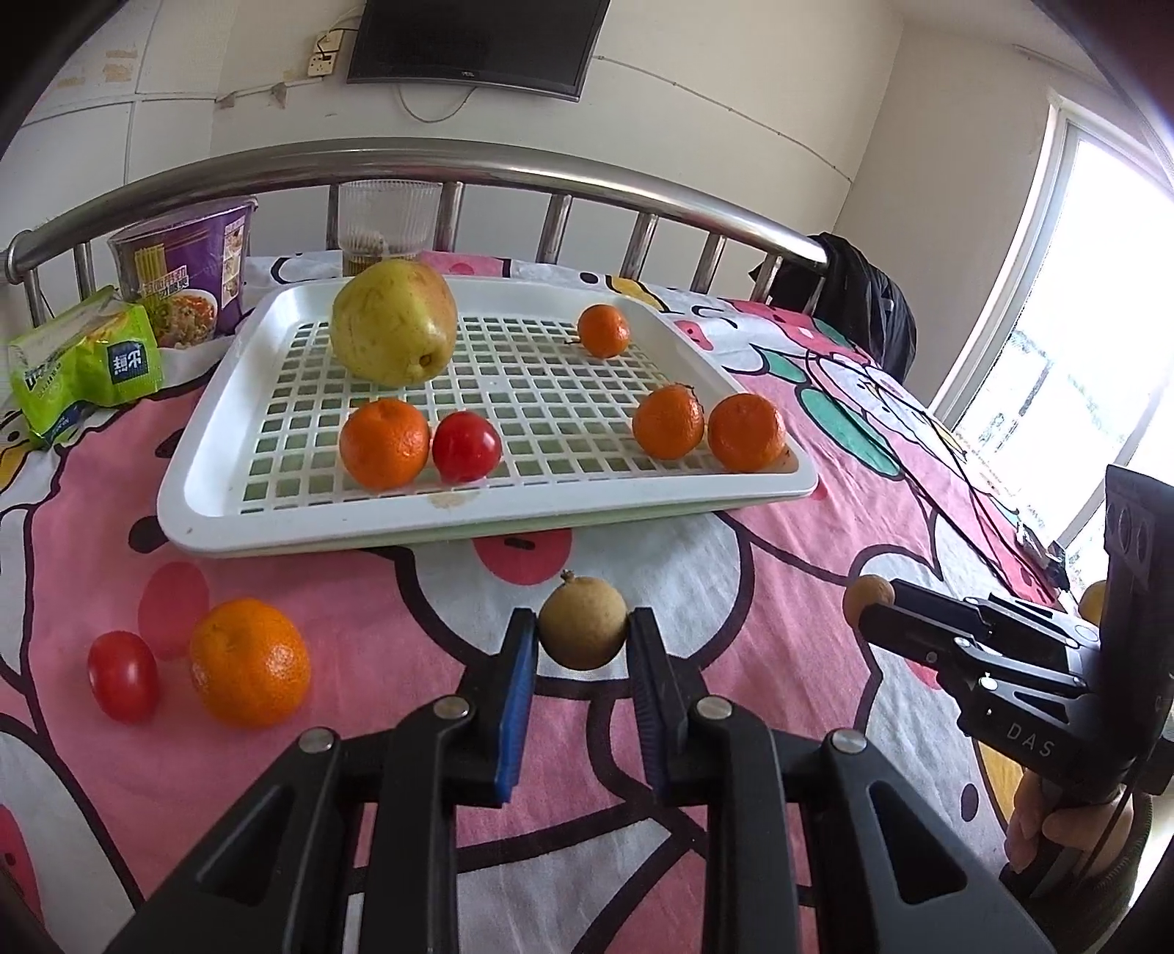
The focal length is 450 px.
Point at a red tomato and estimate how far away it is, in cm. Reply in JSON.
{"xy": [467, 445], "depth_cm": 17.3}
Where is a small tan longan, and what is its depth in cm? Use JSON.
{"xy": [583, 621], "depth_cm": 11.0}
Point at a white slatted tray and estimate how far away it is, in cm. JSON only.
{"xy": [243, 499], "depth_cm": 15.1}
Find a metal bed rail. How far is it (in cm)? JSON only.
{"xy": [439, 156], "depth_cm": 39.1}
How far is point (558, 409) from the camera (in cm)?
25.0
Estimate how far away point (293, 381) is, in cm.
21.2
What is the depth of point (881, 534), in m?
0.269
